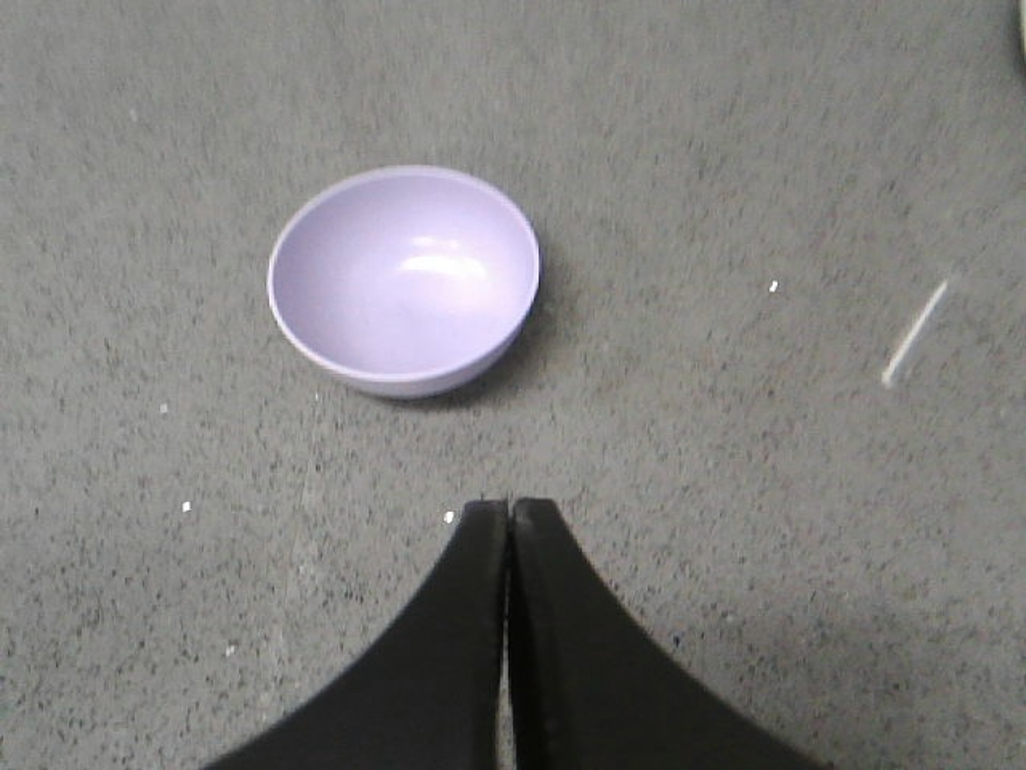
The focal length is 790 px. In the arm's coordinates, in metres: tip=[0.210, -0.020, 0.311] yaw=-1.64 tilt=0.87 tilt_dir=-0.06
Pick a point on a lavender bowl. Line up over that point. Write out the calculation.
Lavender bowl: pixel (404, 271)
Going straight down, the gripper lands at: (504, 709)
Offset right in the image ≈ -0.058 m
Offset up in the image ≈ 0.224 m
Image right, in the arm's axes = (cos(yaw), sin(yaw)) = (cos(-1.64), sin(-1.64)) = (-0.069, -0.998)
Image up, in the arm's axes = (-sin(yaw), cos(yaw)) = (0.998, -0.069)
Move = offset right · image right + offset up · image up = -0.058 · (-0.069, -0.998) + 0.224 · (0.998, -0.069) = (0.228, 0.042) m
Goal = tip + move = (0.210, -0.020) + (0.228, 0.042) = (0.438, 0.022) m
Distance to move = √(0.228² + 0.042²) = 0.232 m
Lined up already (within 0.02 m)? 0.232 ≥ 0.02, so no
